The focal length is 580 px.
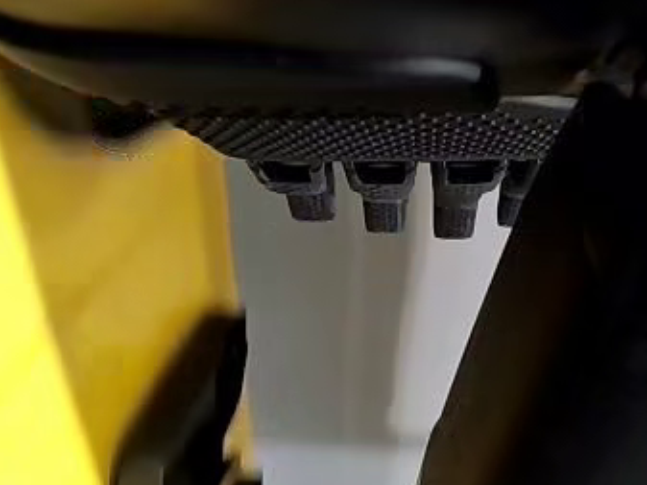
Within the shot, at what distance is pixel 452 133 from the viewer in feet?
0.299

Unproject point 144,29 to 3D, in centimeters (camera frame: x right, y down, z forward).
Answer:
(-2.2, -2.7, 8.0)

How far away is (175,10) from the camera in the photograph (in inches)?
2.99

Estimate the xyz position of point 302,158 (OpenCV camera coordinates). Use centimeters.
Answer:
(-0.4, -1.6, 11.7)

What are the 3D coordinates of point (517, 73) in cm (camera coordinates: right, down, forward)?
(2.4, -2.1, 7.1)

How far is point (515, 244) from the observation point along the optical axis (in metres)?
0.077

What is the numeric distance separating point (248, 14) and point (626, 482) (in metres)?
0.075

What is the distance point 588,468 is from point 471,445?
19mm

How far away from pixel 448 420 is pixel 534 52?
57 mm

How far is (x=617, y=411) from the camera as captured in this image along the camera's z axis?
66mm

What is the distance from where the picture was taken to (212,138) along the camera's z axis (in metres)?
0.109

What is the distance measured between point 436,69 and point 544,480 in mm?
56

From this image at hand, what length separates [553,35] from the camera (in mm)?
66

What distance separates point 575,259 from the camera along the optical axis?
6.8 centimetres

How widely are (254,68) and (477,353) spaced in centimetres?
5.0

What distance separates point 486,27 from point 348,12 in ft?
0.053

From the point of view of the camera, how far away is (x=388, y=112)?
0.080m

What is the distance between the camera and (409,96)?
0.250 feet
